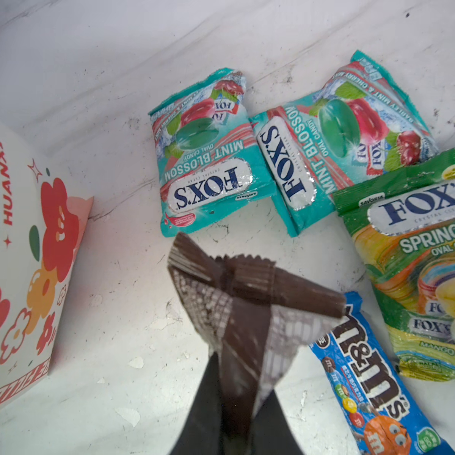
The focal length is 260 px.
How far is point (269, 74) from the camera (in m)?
0.313
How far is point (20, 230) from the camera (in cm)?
16.6
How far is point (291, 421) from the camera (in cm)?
22.5
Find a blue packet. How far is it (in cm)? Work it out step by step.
Location: (390, 425)
Edge pixels: (342, 409), (397, 375)
Apparent size = √((397 - 342)² + (409 - 375)²) = 65 px
True size ≈ 5.0 cm
Depth = focal length × true size / apparent size = 260 × 5.0 / 65 = 20.0 cm
